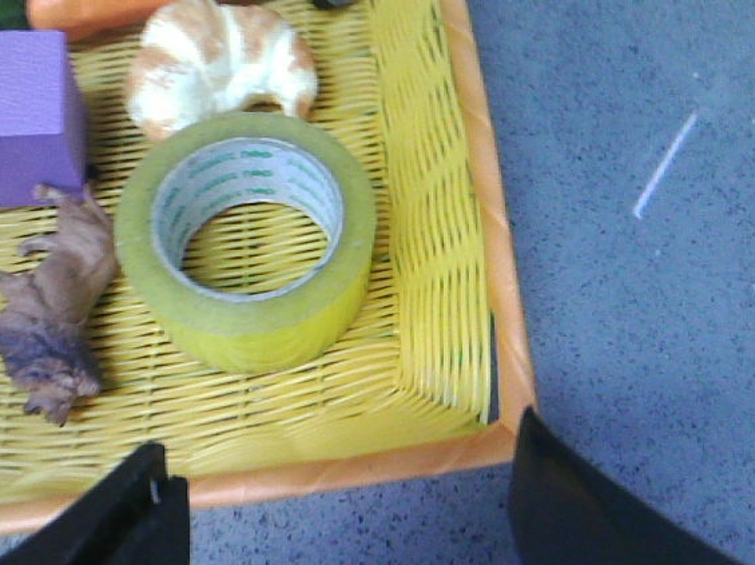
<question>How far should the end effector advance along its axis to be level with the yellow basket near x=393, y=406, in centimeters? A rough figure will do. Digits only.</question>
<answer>15</answer>
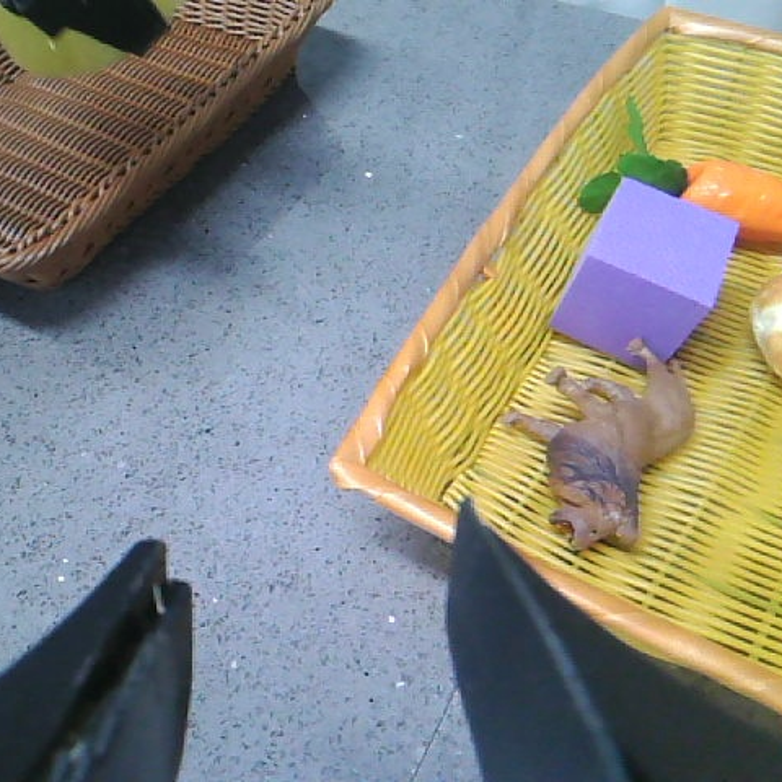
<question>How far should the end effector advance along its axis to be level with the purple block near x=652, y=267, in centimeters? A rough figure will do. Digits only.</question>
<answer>27</answer>
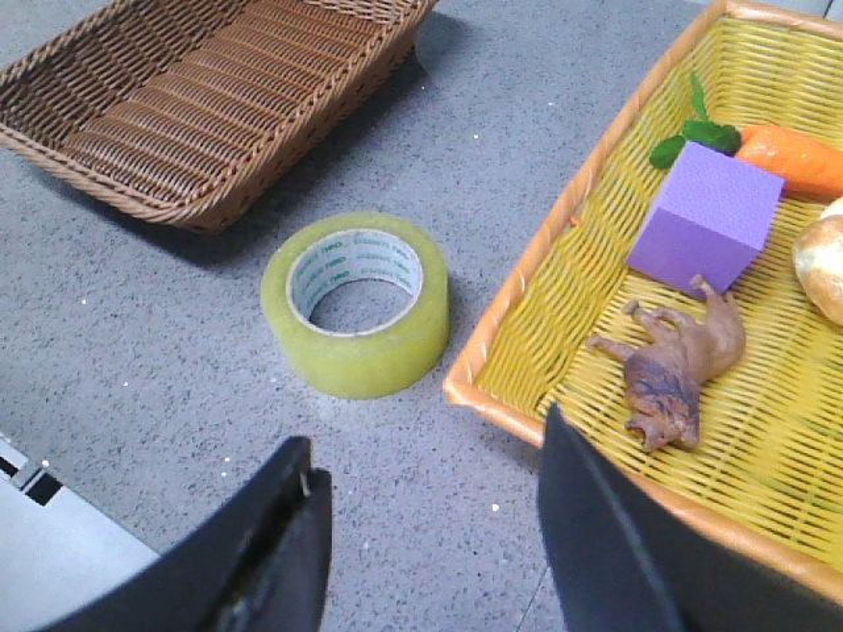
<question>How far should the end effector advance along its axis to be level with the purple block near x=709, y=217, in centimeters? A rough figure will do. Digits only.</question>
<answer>26</answer>
